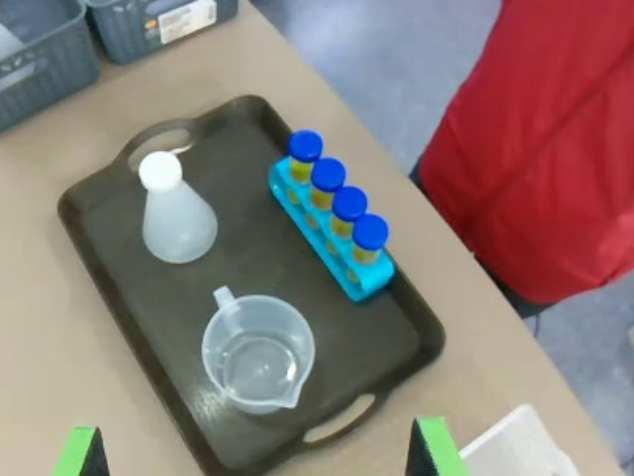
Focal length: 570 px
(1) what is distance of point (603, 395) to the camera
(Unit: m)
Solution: About 1.500 m
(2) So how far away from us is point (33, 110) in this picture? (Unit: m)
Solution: About 0.679 m
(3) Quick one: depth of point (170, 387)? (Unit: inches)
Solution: About 21.7 in
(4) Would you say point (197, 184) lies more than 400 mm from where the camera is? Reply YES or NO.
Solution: YES
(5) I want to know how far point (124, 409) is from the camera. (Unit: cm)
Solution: About 54.8 cm
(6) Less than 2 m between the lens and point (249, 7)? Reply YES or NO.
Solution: YES
